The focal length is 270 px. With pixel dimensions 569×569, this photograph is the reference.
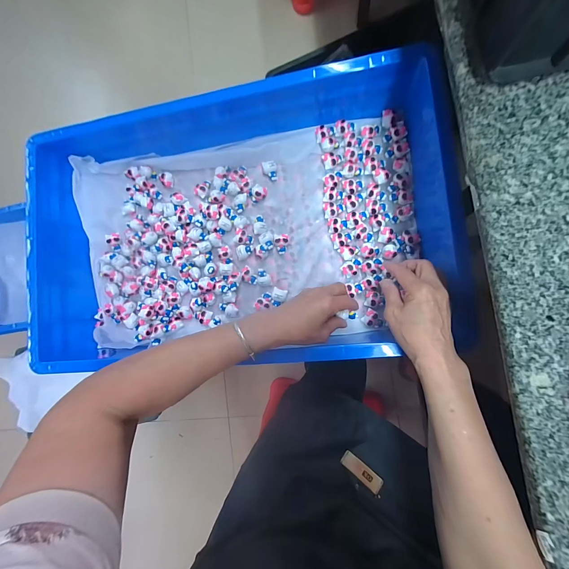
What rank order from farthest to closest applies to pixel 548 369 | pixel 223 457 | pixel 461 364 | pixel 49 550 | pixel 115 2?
pixel 115 2, pixel 223 457, pixel 461 364, pixel 548 369, pixel 49 550

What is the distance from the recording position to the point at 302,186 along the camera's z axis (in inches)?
18.51

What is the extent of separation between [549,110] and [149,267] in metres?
0.558

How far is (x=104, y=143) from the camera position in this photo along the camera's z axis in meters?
0.488

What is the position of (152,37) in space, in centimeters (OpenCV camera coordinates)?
(-67.8, -126.5, 136.2)

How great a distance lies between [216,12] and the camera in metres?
1.102

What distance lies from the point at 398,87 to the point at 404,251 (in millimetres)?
246

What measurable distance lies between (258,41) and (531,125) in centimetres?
132.1

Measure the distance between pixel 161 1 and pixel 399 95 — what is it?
4.938 ft

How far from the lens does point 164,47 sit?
4.357ft

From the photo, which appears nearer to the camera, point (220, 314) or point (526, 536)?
point (526, 536)

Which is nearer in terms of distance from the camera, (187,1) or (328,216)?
(328,216)

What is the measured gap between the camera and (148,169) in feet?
1.678

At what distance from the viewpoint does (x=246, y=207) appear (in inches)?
19.00

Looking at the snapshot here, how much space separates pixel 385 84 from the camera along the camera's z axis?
40.5cm

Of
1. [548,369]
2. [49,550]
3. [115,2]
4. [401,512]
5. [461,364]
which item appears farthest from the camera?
[115,2]

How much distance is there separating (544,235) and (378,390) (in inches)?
32.14

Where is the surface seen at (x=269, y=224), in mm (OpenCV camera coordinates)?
(-26, -108, 478)

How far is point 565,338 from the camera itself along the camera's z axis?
0.212 meters

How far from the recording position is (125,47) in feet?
4.643

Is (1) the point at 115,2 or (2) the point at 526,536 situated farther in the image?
(1) the point at 115,2

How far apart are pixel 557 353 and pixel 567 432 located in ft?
0.199

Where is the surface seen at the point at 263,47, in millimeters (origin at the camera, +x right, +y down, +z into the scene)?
(-92, -1026, 1149)
